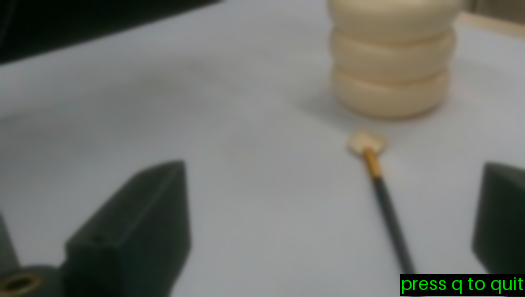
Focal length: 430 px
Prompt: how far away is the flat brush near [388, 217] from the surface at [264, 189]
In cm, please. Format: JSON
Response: {"estimate_cm": 8.7}

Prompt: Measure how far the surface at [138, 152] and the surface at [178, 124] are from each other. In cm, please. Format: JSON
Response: {"estimate_cm": 4.5}

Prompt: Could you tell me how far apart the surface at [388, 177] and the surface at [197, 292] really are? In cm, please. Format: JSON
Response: {"estimate_cm": 14.5}

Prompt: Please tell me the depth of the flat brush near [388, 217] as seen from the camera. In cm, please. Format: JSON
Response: {"estimate_cm": 24.9}

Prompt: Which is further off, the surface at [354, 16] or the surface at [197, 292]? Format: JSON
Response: {"estimate": "surface at [354, 16]"}

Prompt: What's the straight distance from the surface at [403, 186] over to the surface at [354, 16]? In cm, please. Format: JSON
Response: {"estimate_cm": 12.8}

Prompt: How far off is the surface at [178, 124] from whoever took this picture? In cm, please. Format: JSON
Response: {"estimate_cm": 37.9}

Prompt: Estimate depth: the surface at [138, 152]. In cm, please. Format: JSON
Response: {"estimate_cm": 35.1}

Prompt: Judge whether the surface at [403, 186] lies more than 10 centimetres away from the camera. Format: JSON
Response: {"estimate": true}

